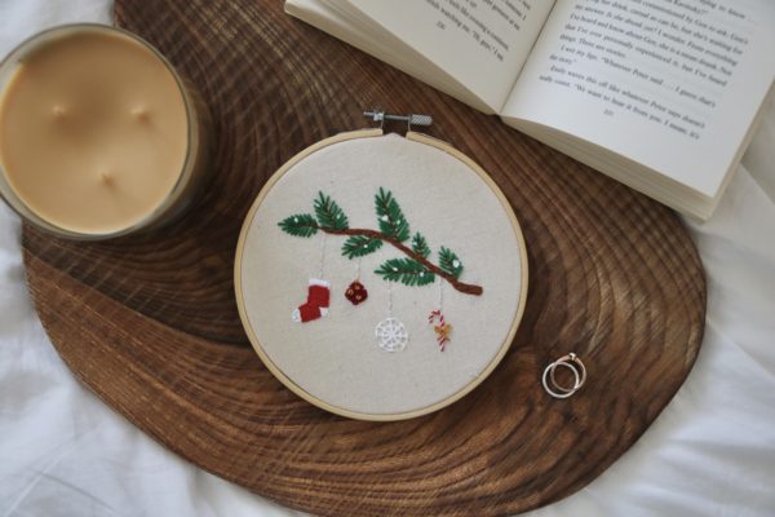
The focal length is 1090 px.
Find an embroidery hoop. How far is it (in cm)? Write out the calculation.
Location: (423, 312)
Opposite edges: (234, 275), (526, 288)
Size in pixels = √((526 - 234)² + (288 - 275)²) = 292 px
Real size ≈ 15.3 cm
Depth = focal length · real size / size in pixels = 1090 · 15.3 / 292 = 57.1 cm
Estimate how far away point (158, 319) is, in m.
0.579
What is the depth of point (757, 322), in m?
0.595
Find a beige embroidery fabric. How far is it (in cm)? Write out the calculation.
Location: (349, 326)
Opposite edges: (274, 367), (491, 189)
Size in pixels = √((491 - 274)² + (367 - 189)²) = 281 px
Real size ≈ 14.8 cm
Depth = focal length · real size / size in pixels = 1090 · 14.8 / 281 = 57.4 cm
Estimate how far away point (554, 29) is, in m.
0.569
